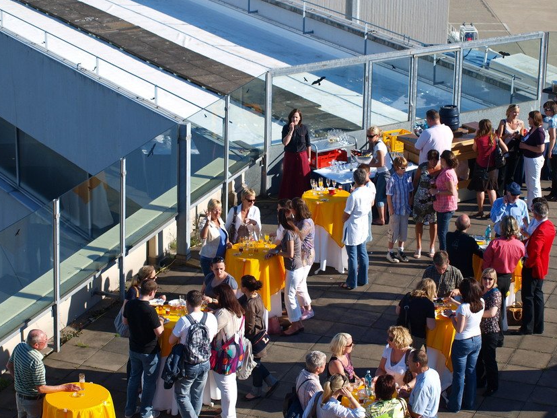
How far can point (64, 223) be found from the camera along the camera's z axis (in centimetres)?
1226

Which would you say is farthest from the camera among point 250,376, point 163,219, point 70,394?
point 163,219

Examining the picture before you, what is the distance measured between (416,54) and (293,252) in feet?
22.8

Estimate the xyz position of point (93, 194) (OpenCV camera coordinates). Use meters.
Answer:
(-2.41, -0.19, 12.90)

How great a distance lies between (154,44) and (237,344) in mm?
12458

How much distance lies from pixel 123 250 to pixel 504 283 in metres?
5.06

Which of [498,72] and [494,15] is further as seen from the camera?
[494,15]

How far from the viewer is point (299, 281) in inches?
483

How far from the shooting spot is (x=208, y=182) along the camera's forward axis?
1515 cm

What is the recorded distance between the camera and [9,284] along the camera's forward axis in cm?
1155

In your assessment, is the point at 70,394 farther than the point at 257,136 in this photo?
No

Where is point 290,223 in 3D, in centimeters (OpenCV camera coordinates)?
(14, 17, 1200)

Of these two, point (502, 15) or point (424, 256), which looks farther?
point (502, 15)

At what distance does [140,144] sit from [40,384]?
8040 millimetres

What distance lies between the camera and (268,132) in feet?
53.5

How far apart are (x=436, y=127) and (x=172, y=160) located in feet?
13.3

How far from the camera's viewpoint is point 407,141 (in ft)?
54.7

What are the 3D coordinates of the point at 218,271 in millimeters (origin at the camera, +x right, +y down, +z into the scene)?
(-660, 685, 10853)

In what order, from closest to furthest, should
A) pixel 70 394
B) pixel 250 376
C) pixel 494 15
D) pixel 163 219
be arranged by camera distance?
pixel 70 394, pixel 250 376, pixel 163 219, pixel 494 15

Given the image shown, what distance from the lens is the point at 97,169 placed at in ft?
60.0

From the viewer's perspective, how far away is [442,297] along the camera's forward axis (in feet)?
36.2

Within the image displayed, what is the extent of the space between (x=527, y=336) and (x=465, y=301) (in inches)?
98.2

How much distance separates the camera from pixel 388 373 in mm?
9437
